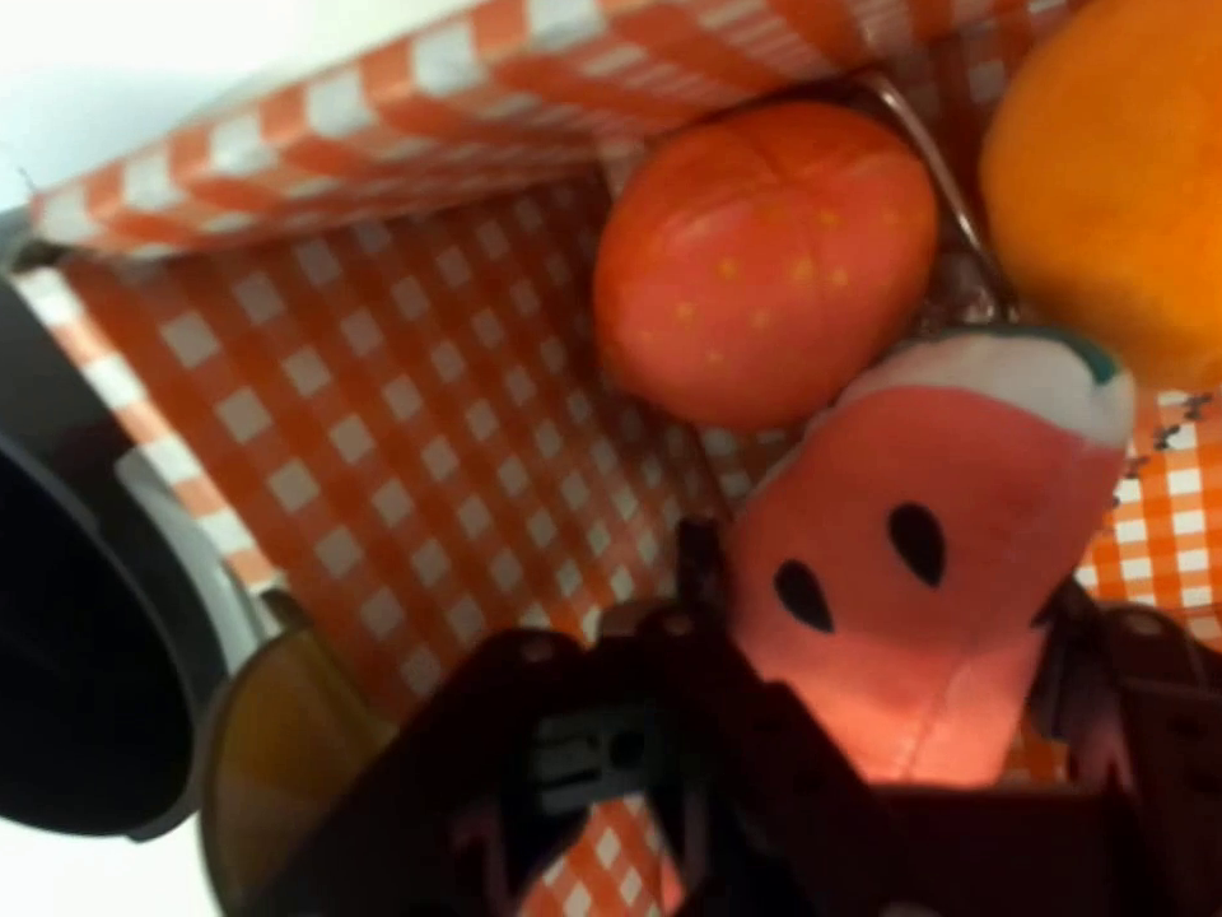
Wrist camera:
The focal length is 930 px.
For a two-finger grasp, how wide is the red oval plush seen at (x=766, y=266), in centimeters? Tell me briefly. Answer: Around 5.1 centimeters across.
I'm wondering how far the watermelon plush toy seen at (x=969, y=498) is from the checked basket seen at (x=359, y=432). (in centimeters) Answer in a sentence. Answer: That's roughly 8.1 centimeters.
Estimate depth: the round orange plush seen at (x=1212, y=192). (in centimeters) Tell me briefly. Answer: About 11.6 centimeters.
